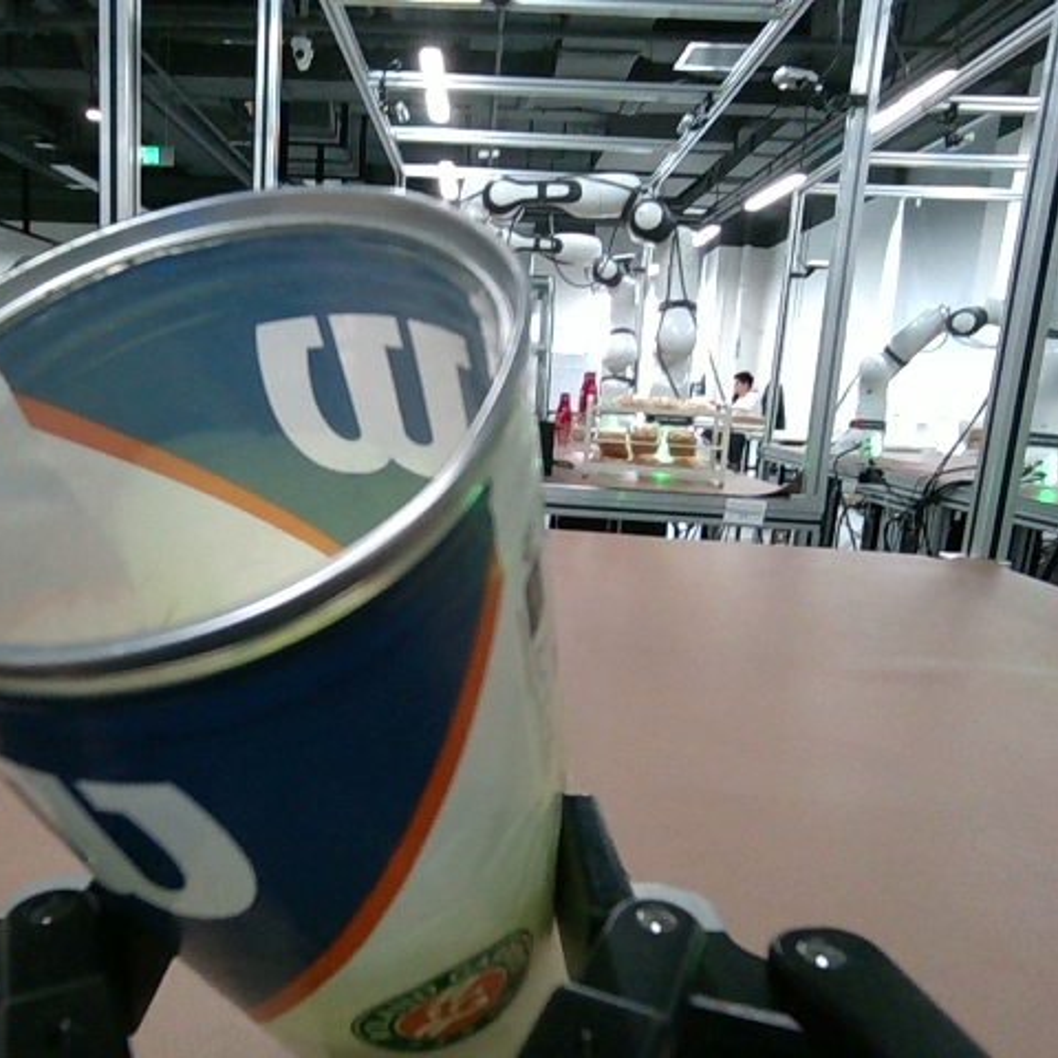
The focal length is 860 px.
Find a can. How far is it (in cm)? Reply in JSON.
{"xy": [270, 596], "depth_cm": 6.8}
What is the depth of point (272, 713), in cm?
7.3
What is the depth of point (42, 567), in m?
0.127
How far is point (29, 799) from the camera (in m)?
0.085
